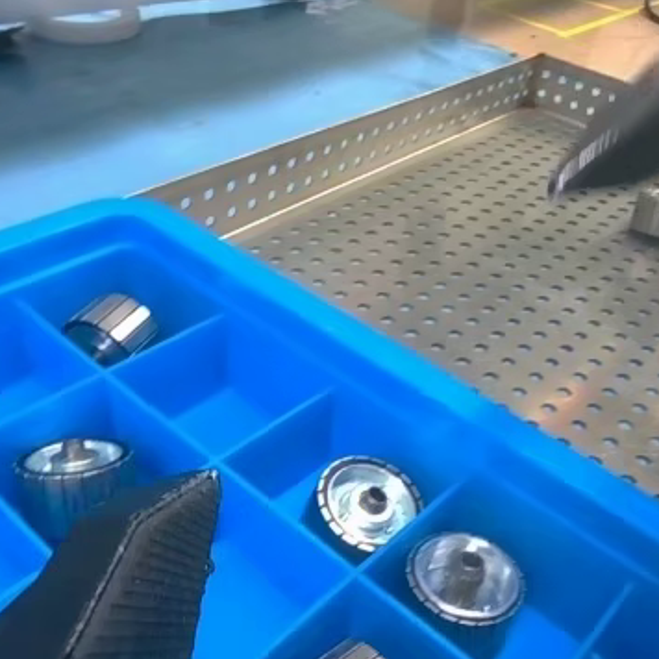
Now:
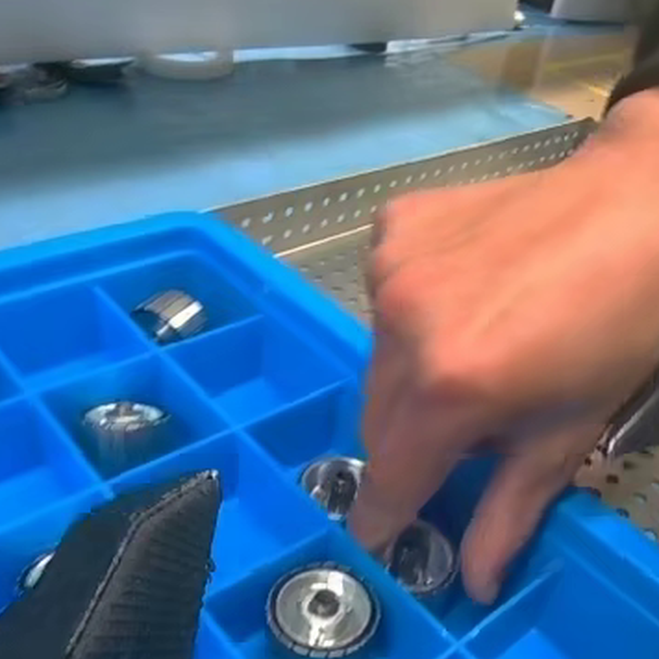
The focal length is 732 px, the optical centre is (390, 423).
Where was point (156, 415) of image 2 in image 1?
[115, 453]
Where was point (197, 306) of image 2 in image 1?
[143, 311]
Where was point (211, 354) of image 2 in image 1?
[169, 369]
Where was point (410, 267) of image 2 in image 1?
moved
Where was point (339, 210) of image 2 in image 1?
[288, 178]
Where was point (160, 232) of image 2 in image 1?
[86, 225]
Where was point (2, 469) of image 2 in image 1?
out of view
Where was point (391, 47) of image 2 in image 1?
out of view
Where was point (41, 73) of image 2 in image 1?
out of view
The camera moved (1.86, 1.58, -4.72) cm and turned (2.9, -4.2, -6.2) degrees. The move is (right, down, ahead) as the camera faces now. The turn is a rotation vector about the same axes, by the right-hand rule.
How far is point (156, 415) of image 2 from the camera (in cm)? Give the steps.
Match in image 1: (115, 453)
Lens distortion: small
With the camera's turn undone = (115, 453) rotated by (-2.9, 4.2, 6.2) degrees = (170, 463)
Parallax in y = 463 - 415 = 48 px
Pixels from centre = 463 - 423 = 40 px
Depth = (focal length · move down - pixels from centre · move ahead) / parallax = (732 · 1.58 - 40 · (-4.72)) / 48 = (1156.56 - (-188.8)) / 48 = 1345.36 / 48 = 28.0 cm
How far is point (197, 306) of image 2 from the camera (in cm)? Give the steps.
Match in image 1: (143, 311)
Lens distortion: small
With the camera's turn undone = (143, 311) rotated by (-2.9, 4.2, 6.2) degrees = (214, 328)
Parallax in y = 328 - 306 = 22 px
Pixels from centre = 328 - 423 = -95 px
Depth = (focal length · move down - pixels from centre · move ahead) / parallax = (732 · 1.58 - (-95) · (-4.72)) / 22 = (1156.56 - 448.4) / 22 = 708.16 / 22 = 32.2 cm
